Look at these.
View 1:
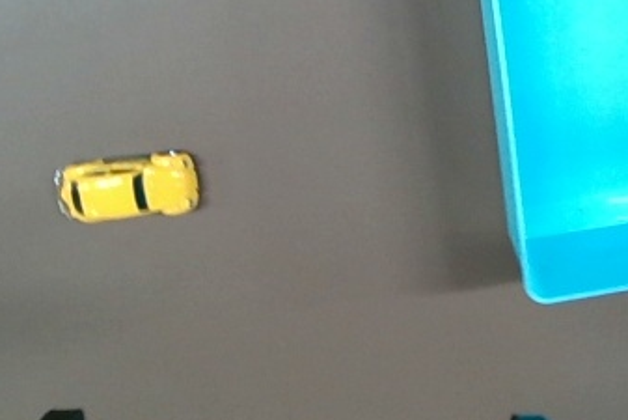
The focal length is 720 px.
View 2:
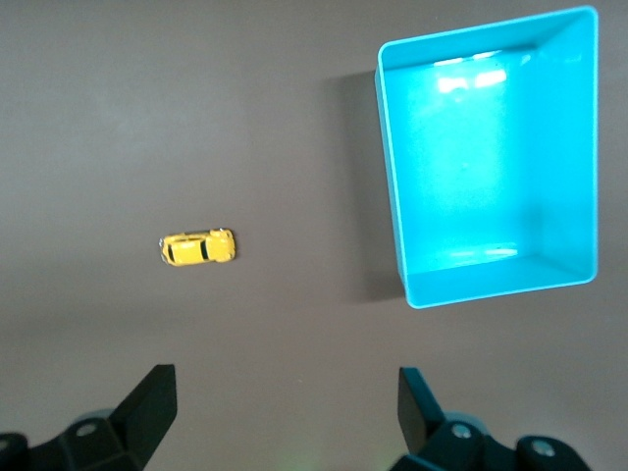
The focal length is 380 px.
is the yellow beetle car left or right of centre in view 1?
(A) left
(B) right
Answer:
A
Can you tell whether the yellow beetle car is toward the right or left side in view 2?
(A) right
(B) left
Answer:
B
